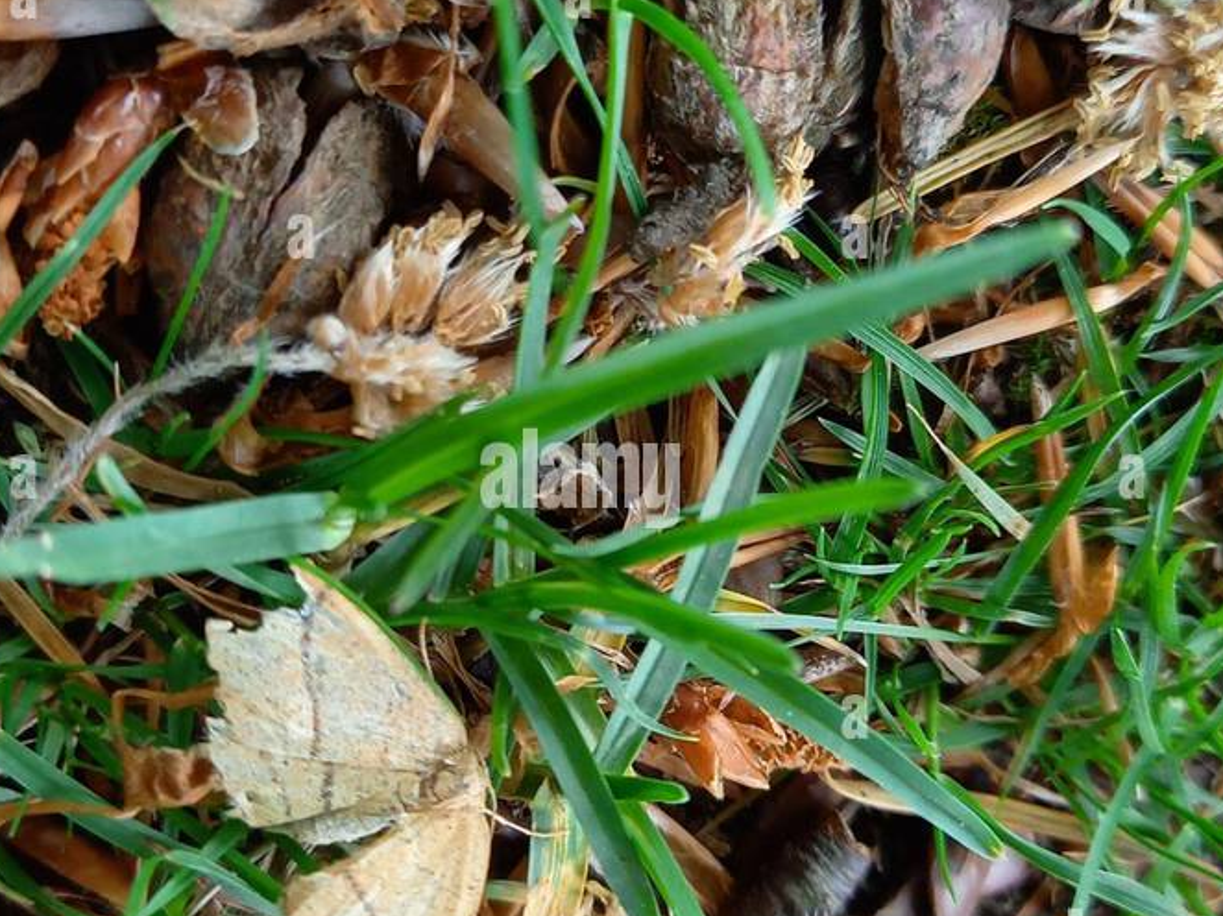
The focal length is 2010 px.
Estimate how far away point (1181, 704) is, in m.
0.138
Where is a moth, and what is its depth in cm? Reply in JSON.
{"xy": [377, 800], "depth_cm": 11.1}
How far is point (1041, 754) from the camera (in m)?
0.137
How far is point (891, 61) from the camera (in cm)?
11.7
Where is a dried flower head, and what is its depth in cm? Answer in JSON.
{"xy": [423, 320], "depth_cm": 11.2}
